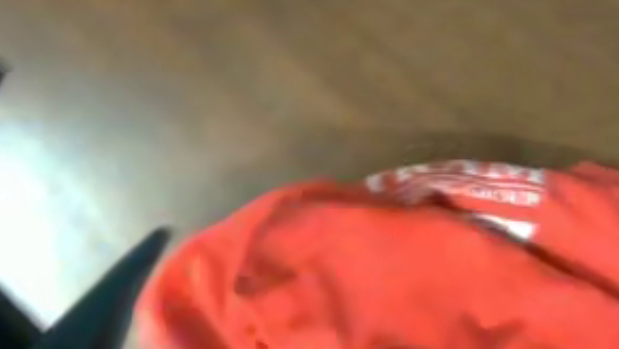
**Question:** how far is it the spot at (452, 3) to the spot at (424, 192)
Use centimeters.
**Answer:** Around 13 cm, point to point.

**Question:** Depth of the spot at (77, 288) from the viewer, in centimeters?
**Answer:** The camera is 46 cm from the spot at (77, 288).

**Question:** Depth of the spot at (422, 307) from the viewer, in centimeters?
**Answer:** Looks like 38 cm.

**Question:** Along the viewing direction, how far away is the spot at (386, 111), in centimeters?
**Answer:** The camera is 43 cm from the spot at (386, 111).

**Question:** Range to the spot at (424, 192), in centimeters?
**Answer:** 39 cm or so.

